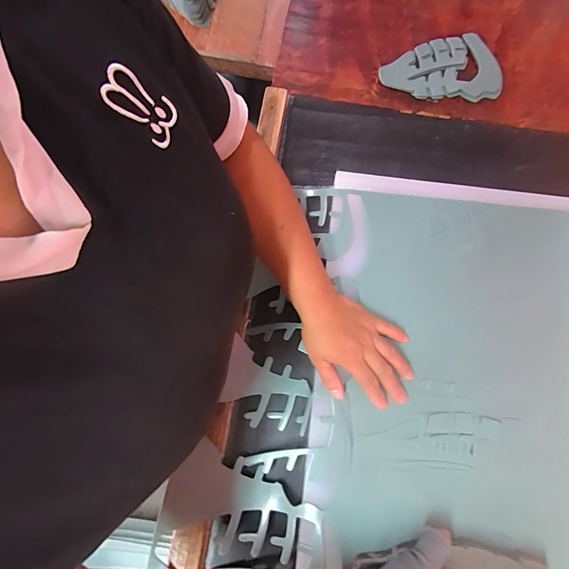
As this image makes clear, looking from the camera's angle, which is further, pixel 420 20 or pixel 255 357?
pixel 420 20

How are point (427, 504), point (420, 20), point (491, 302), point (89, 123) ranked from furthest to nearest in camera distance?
1. point (420, 20)
2. point (491, 302)
3. point (427, 504)
4. point (89, 123)

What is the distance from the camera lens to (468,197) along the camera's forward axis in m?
0.458

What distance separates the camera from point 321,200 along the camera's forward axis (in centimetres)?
46.8

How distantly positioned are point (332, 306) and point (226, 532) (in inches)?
10.37

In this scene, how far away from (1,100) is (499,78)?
657mm

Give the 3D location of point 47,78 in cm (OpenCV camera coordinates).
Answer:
(-10.0, -8.7, 15.0)

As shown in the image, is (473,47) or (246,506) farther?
(473,47)

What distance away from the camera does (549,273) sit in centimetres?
42.8

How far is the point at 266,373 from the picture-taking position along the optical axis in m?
0.427

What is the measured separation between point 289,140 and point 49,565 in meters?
0.502

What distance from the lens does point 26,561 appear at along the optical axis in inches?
6.31

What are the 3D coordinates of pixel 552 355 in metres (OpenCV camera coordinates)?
(0.337, 0.089, 0.415)

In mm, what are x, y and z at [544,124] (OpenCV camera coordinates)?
(410, -251, 511)

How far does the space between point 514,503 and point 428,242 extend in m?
0.307

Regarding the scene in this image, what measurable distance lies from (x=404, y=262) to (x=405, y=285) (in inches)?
1.22

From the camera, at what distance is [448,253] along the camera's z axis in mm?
436

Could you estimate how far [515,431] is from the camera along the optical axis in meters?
0.376

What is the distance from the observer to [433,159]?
489 millimetres

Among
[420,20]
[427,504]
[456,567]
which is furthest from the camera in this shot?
[420,20]

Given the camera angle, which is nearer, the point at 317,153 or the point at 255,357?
the point at 255,357

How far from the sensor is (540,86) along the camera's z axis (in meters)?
0.522
